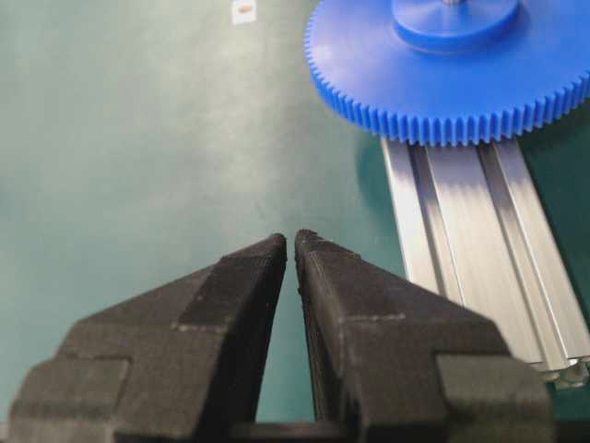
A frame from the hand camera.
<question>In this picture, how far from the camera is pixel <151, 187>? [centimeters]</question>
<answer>35.2 centimetres</answer>
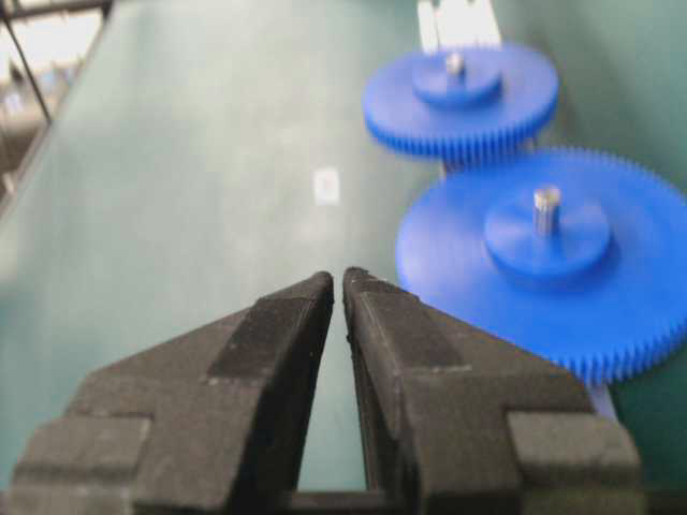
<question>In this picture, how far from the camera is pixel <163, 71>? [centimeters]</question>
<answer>66.5 centimetres</answer>
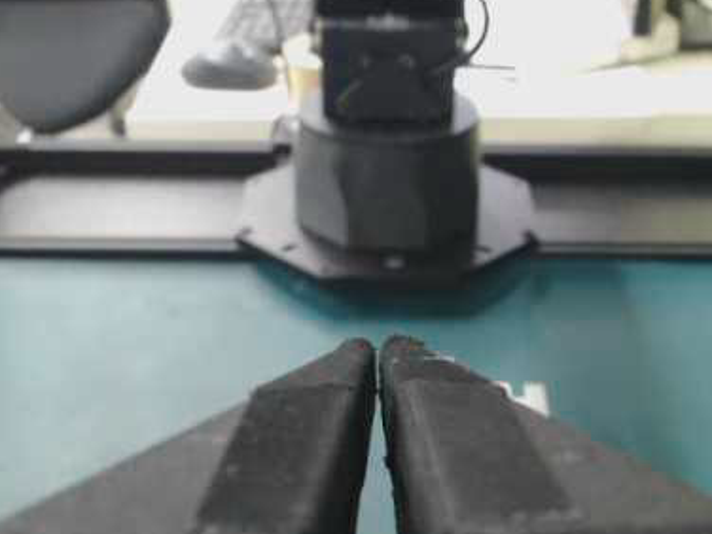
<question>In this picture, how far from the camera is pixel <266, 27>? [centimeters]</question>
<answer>156.0 centimetres</answer>
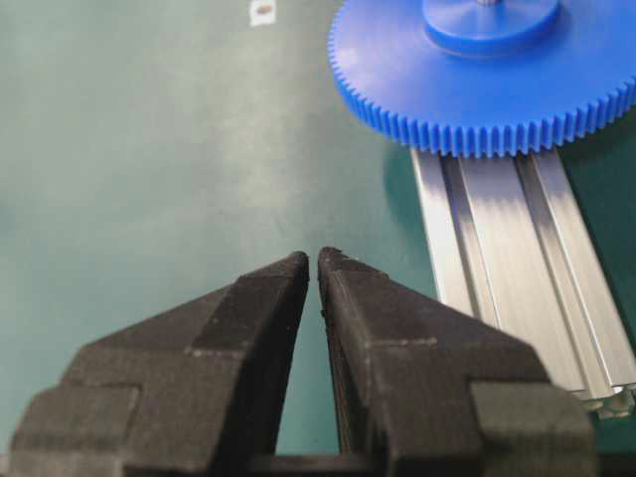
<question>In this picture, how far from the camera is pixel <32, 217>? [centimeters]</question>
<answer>36.9 centimetres</answer>
